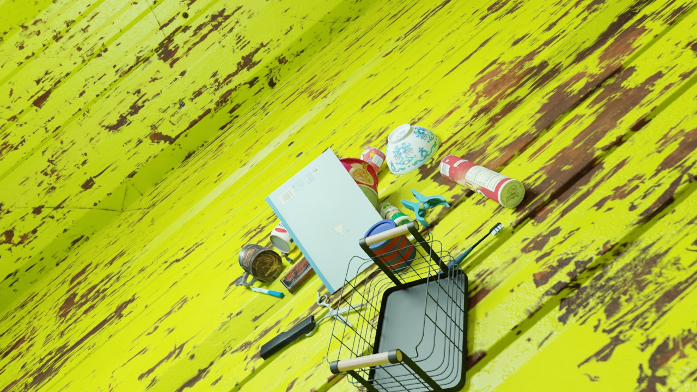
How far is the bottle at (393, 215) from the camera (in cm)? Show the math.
Opposite edges: (380, 203), (409, 222)
Actual size parallel to the image plane ≈ 7.4 cm
Apparent size = √((409 − 380)² + (222 − 203)²) = 35 px
Focal length ≈ 500 px
Depth = focal length × actual size / apparent size = 500 × 7.4 / 35 = 105.7 cm
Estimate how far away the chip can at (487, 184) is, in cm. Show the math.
Opposite edges: (439, 165), (523, 198)
Actual size parallel to the image plane ≈ 17.5 cm
Apparent size = √((523 − 439)² + (198 − 165)²) = 90 px
Depth = focal length × actual size / apparent size = 500 × 17.5 / 90 = 97.2 cm
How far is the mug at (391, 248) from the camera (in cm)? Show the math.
Opposite edges: (373, 225), (407, 267)
Actual size parallel to the image plane ≈ 10.5 cm
Apparent size = √((407 − 373)² + (267 − 225)²) = 54 px
Depth = focal length × actual size / apparent size = 500 × 10.5 / 54 = 97.2 cm
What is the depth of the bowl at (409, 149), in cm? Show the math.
Opposite edges: (386, 148), (438, 148)
Actual size parallel to the image plane ≈ 12.9 cm
Apparent size = 438 − 386 = 52 px
Depth = focal length × actual size / apparent size = 500 × 12.9 / 52 = 124.0 cm
